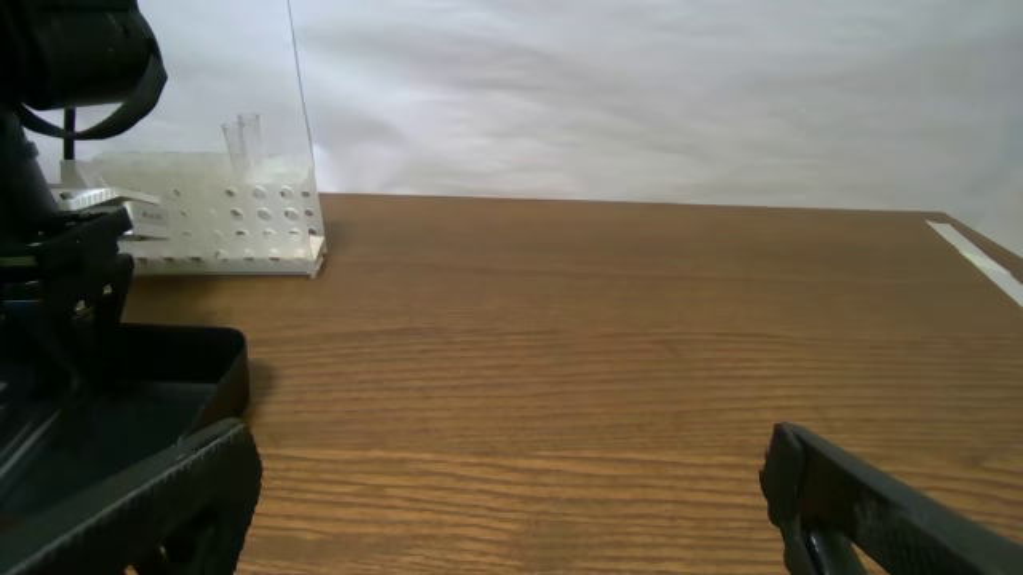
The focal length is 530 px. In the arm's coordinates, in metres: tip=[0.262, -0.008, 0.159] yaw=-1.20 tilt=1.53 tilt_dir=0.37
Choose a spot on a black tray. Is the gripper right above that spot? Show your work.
Black tray: pixel (75, 438)
Where the gripper would land: below the picture
Gap right in the picture ≈ -0.250 m
Gap up in the picture ≈ 0.144 m
Picture right, in the arm's axes = (cos(yaw), sin(yaw)) = (cos(-1.20), sin(-1.20)) = (0.362, -0.932)
Picture up, in the arm's axes = (-sin(yaw), cos(yaw)) = (0.932, 0.362)
Move = gap right · picture right + gap up · picture up = -0.250 · (0.362, -0.932) + 0.144 · (0.932, 0.362) = (0.044, 0.285) m
New position = tip + move = (0.262, -0.008) + (0.044, 0.285) = (0.306, 0.277) m
Length of the move = √(0.044² + 0.285²) = 0.288 m
Lined up (within 0.02 m)? 0.288 ≥ 0.02, so no
